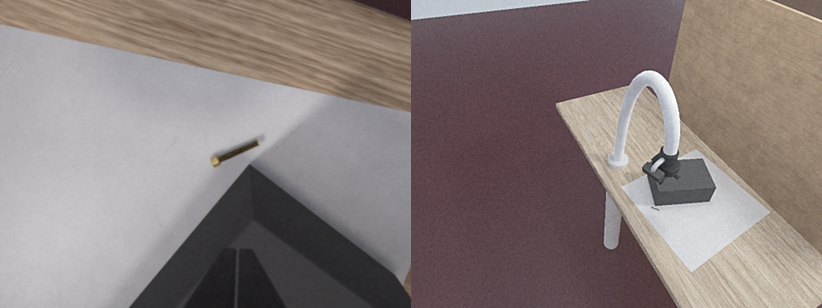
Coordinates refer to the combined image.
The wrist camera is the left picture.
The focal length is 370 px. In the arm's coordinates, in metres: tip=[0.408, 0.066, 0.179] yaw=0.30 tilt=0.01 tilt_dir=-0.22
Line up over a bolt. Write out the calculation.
Bolt: pixel (232, 154)
Spot straight below the gripper: (238, 139)
Offset right in the picture ~ -0.004 m
Offset up in the picture ~ -0.009 m
Picture right, in the arm's axes = (cos(yaw), sin(yaw)) = (cos(0.30), sin(0.30)) = (0.955, 0.296)
Picture up, in the arm's axes = (-sin(yaw), cos(yaw)) = (-0.296, 0.955)
Move = offset right * picture right + offset up * picture up = -0.004 * (0.955, 0.296) + (-0.009) * (-0.296, 0.955) = (-0.001, -0.010) m
Target = tip + move = (0.408, 0.066) + (-0.001, -0.010) = (0.407, 0.056) m
Distance to move = sqrt((-0.001)**2 + (-0.010)**2) = 0.010 m
Lined up before moving (within 0.02 m)? 0.010 < 0.02, so yes
